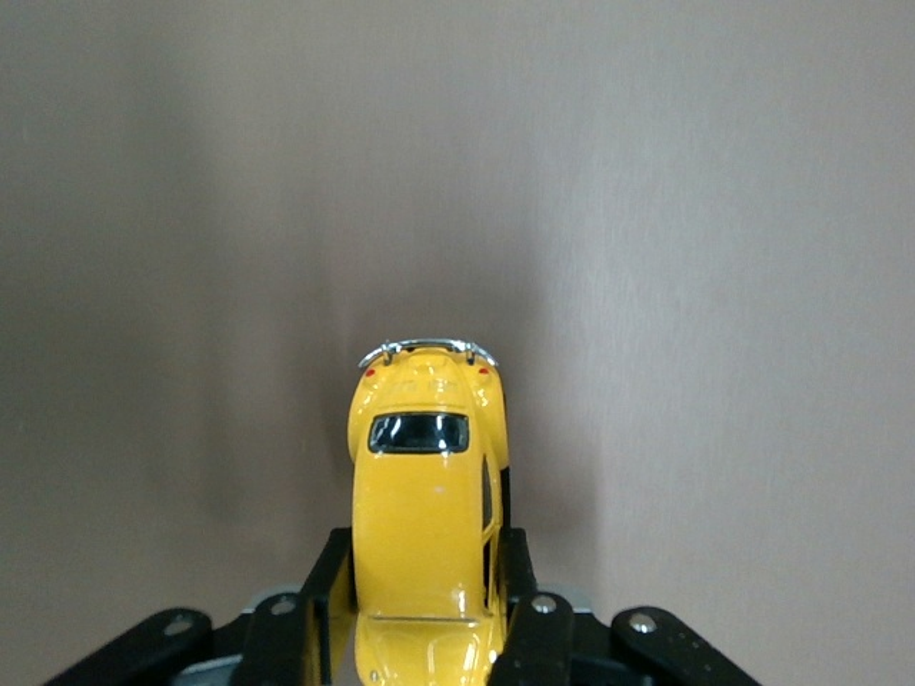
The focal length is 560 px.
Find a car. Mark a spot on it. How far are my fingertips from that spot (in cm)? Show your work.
Where the fingertips would meet: at (427, 558), depth: about 16.4 cm
Car: at (426, 439), depth: about 13.9 cm
Forward = object depth - fingertip depth = 13.9 - 16.4 = -2.5 cm
Right of the fingertips: about 0.2 cm
Down from the fingertips: about -4.0 cm
Straight-line distance = sqrt(forward^2 + right^2 + down^2) = sqrt((-2.5)^2 + 0.2^2 + (-4.0)^2) = 4.7 cm
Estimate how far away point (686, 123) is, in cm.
15.8
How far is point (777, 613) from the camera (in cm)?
16.6
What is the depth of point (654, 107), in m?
0.159
